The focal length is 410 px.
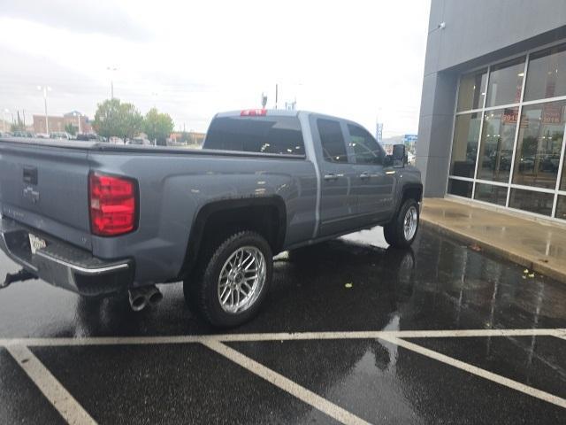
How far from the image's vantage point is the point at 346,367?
305 cm

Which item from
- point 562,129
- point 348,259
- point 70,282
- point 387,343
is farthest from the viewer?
point 562,129

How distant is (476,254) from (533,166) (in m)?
4.65

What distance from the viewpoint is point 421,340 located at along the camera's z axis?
3525 millimetres

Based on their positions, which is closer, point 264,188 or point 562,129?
point 264,188

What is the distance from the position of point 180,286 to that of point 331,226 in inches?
72.3

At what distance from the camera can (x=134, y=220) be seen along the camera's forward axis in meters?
2.65

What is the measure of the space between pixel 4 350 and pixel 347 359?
2.56 m

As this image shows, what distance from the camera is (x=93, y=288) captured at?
8.46 ft

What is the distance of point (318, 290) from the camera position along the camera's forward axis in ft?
15.2

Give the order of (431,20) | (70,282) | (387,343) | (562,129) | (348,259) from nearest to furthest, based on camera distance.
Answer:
1. (70,282)
2. (387,343)
3. (348,259)
4. (562,129)
5. (431,20)

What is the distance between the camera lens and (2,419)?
7.61 feet

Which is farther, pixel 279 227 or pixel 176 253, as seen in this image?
pixel 279 227

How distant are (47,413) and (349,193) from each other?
12.0 ft

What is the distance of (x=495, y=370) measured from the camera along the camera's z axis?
310 centimetres

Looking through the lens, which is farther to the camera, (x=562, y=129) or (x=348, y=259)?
(x=562, y=129)

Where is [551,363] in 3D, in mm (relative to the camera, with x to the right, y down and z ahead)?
(2137, 1200, 3260)

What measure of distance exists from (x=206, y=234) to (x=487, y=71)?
1116 cm

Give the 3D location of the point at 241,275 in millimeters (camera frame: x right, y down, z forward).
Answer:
(-368, 566, 3662)

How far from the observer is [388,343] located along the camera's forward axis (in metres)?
3.44

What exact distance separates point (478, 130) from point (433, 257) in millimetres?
7230

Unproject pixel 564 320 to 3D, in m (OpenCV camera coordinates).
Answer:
(2.88, 1.11, 4.18)

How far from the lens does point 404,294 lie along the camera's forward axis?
4652 millimetres
